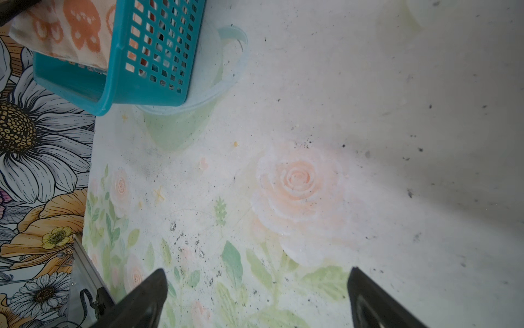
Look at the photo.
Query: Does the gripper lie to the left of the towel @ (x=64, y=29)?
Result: no
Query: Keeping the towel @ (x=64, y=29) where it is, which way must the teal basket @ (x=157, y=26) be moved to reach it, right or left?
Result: left
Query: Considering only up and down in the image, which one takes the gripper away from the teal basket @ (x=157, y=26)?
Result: down
